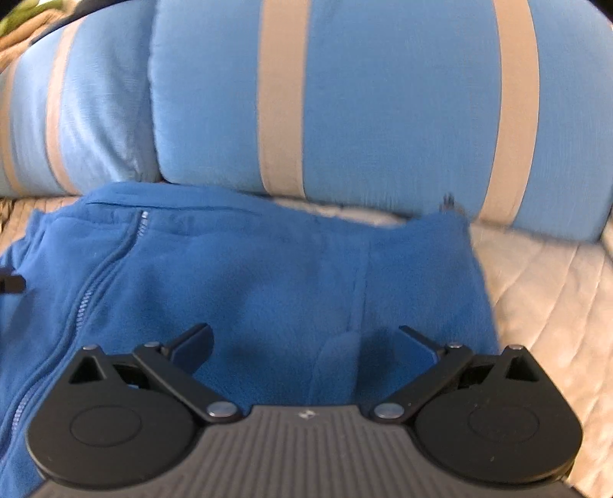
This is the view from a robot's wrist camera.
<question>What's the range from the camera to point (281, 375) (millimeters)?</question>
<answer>135 millimeters.</answer>
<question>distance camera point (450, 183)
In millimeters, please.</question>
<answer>239 millimeters.</answer>
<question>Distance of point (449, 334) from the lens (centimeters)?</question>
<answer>14.0 centimeters.</answer>
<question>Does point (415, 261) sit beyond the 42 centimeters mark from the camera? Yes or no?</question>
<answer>No.</answer>
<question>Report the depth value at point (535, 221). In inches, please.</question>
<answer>9.2 inches.</answer>
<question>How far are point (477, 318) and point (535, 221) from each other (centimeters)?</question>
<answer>19.1 centimeters.</answer>
